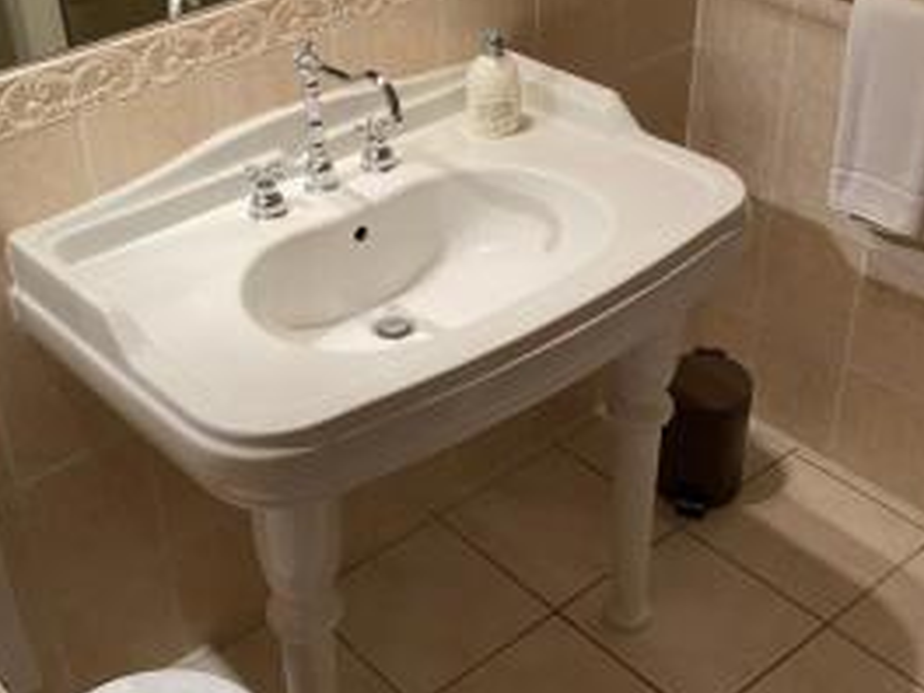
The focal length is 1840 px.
Q: What's the real length of the small dark waste bin, longest dimension in meters? Round it.
A: Looks like 0.3 m.
Q: Please report the distance between the lens and the white hanging towel near <897, 113>. (in meters) Round it.
A: 2.6 m or so.
Q: Is the soap dispenser bottle small enough across to fit a 0.03 m opening?
A: no
